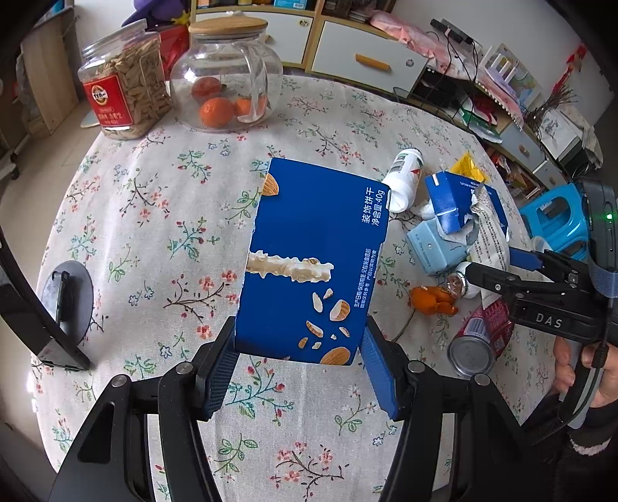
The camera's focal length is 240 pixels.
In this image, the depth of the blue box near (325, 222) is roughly 9.4 cm.
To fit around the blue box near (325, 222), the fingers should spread 5.4 cm.
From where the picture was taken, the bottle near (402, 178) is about 20.7 cm away.
